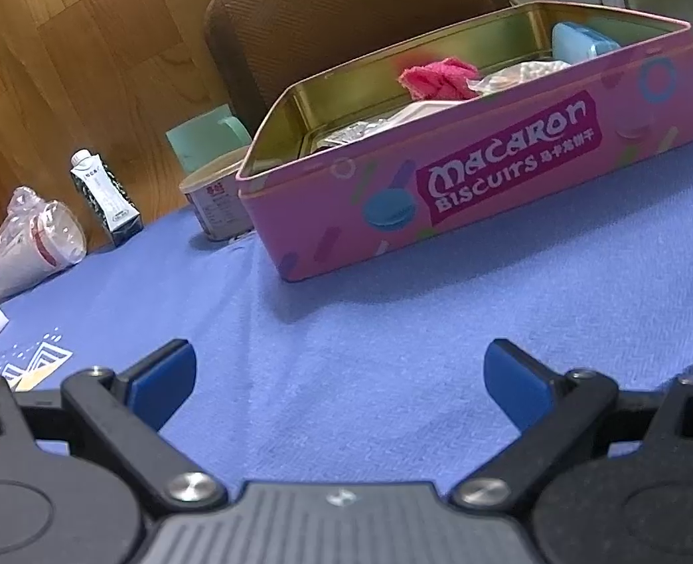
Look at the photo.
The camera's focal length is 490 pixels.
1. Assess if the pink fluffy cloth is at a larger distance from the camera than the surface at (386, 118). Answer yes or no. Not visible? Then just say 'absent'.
no
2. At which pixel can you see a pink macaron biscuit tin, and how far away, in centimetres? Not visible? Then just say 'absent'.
(485, 188), 25.6 cm
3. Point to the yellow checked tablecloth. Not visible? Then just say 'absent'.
absent
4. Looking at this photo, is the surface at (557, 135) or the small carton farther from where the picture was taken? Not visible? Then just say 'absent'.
The small carton is further.
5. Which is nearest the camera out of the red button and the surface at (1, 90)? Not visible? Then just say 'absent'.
absent
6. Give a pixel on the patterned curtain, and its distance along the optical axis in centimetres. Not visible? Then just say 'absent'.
absent
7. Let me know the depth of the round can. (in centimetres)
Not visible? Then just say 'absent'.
About 38.9 cm.
